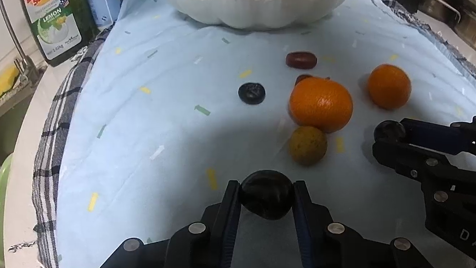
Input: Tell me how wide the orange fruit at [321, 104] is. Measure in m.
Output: 0.047
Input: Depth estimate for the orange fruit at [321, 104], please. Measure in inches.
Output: 5.7
